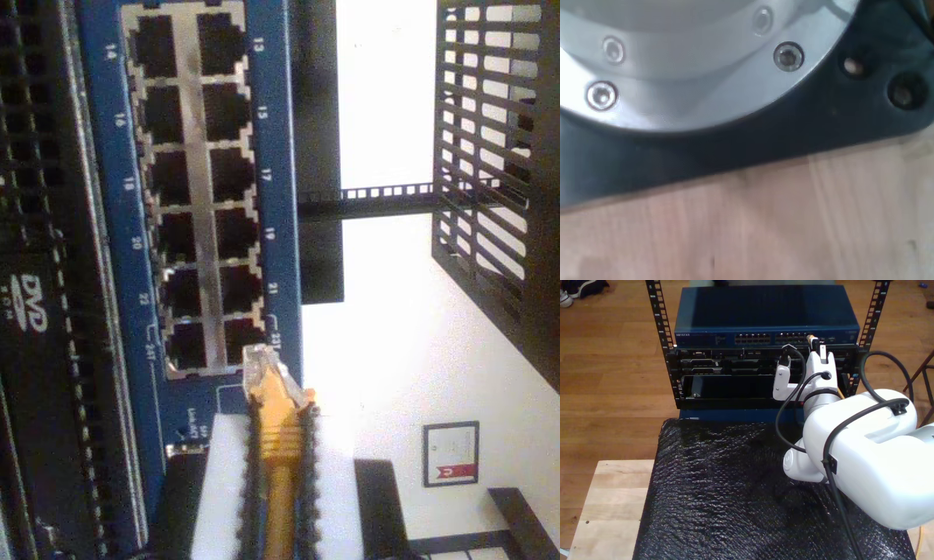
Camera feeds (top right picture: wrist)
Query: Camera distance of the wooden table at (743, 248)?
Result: Roughly 6.9 in
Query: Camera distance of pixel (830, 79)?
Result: Roughly 7.0 in
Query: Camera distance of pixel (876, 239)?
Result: Roughly 7.0 in
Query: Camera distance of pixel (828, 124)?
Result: Roughly 7.0 in
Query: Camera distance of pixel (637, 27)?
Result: Roughly 5.2 in
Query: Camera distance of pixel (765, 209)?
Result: Roughly 7.0 in
